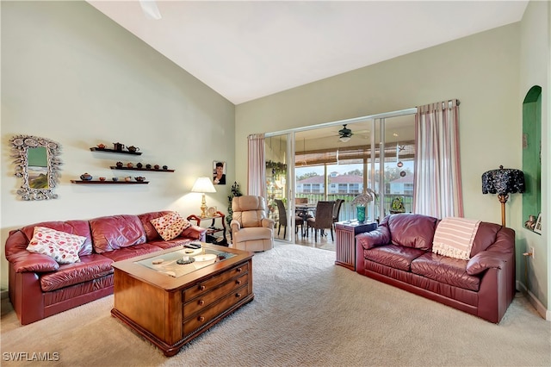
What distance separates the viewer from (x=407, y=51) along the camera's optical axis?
3.72m

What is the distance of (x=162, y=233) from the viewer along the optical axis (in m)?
3.87

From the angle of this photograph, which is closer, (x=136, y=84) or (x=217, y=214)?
(x=136, y=84)

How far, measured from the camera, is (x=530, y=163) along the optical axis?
9.12 feet

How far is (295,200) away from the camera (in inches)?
214

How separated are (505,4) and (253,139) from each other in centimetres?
447

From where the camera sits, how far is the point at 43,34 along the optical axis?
3.11 m

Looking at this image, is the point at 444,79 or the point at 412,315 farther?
the point at 444,79

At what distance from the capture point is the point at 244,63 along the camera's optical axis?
4.38 m

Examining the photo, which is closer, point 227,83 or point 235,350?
point 235,350

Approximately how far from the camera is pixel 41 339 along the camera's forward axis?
202cm

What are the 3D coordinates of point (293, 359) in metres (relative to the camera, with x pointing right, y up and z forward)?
(0.13, -1.32, 1.76)

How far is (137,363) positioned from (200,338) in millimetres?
467

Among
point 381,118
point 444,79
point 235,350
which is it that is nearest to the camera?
point 235,350

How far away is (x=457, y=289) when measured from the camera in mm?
2414

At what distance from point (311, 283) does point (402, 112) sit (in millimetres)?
3057

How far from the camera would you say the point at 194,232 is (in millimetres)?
3963

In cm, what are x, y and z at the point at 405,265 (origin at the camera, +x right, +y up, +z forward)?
(156, -99, 283)

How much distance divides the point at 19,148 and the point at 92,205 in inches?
42.6

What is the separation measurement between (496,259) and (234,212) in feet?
13.2

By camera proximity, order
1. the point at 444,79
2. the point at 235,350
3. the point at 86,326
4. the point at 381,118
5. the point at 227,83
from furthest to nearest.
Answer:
the point at 227,83 → the point at 381,118 → the point at 444,79 → the point at 86,326 → the point at 235,350

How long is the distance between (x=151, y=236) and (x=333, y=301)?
9.80ft

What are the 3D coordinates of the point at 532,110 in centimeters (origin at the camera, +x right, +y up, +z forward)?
(305, 86, 280)
